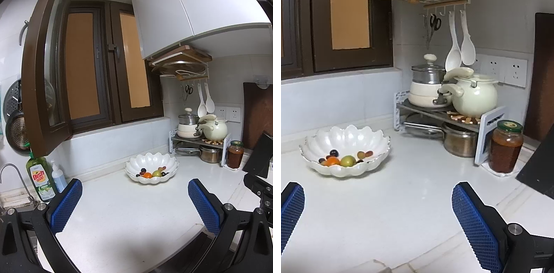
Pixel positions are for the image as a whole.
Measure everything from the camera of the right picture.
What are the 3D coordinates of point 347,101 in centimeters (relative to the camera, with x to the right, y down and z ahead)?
(-26.7, -13.4, 78.7)

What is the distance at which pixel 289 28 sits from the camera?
26.22 inches

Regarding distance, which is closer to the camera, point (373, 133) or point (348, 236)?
point (348, 236)

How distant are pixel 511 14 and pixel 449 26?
22.7 centimetres

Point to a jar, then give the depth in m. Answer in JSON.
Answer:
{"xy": [505, 147], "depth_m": 0.591}

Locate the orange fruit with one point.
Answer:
(332, 161)

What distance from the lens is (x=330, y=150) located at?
2.298 ft

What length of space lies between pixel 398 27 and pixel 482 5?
0.368m

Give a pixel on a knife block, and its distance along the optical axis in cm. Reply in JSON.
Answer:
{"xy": [553, 159], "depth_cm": 50.3}

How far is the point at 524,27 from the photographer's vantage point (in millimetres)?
575

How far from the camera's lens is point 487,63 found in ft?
2.388

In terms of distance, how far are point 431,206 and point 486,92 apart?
0.379 metres

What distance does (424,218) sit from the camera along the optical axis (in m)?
0.461

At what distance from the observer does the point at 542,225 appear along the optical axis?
0.425 metres

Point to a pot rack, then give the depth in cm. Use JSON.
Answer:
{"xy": [449, 106], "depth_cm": 77.8}

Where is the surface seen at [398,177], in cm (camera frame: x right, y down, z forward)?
(-5.2, 11.7, 60.5)

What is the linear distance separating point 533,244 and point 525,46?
0.689 metres

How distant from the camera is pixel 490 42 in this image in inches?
27.22

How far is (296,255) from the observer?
1.047 ft

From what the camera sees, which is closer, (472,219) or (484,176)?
(472,219)

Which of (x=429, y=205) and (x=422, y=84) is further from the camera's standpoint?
(x=422, y=84)
